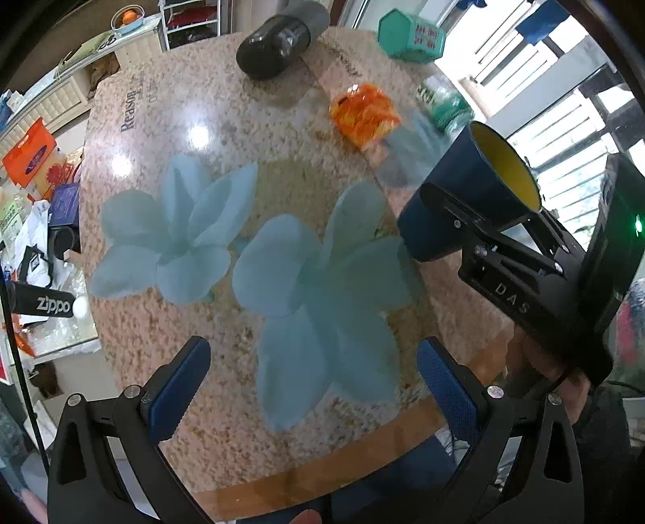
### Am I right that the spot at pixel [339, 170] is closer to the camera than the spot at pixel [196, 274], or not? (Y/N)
N.

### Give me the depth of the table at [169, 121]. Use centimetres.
20.8cm.

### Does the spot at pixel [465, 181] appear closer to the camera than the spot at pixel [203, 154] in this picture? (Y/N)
Y.

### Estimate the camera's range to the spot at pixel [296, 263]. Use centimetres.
21.4cm.

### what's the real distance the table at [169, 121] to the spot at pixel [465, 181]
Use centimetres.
29.4cm.

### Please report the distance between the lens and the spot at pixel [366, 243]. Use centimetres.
23.1cm.

